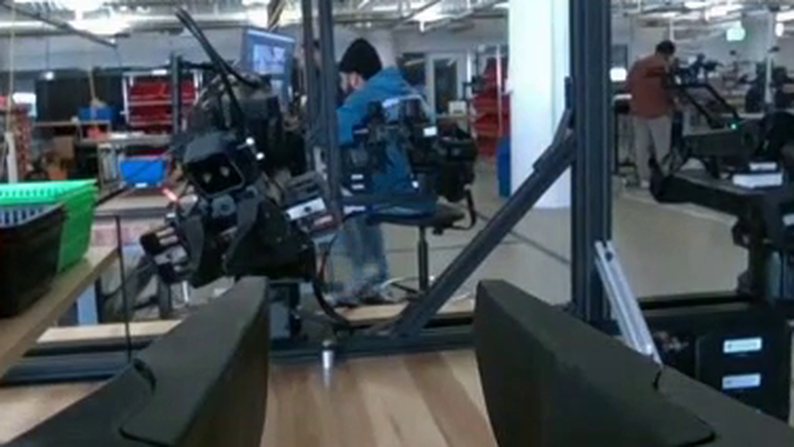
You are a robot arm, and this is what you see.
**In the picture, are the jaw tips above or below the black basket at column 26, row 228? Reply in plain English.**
In the picture, the jaw tips are below the black basket at column 26, row 228.

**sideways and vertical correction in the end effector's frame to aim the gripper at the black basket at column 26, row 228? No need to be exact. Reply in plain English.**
It's 223 mm left and 134 mm down.

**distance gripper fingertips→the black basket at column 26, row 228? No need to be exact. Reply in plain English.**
Something like 436 mm.

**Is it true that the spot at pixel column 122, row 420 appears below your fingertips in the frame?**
Yes.

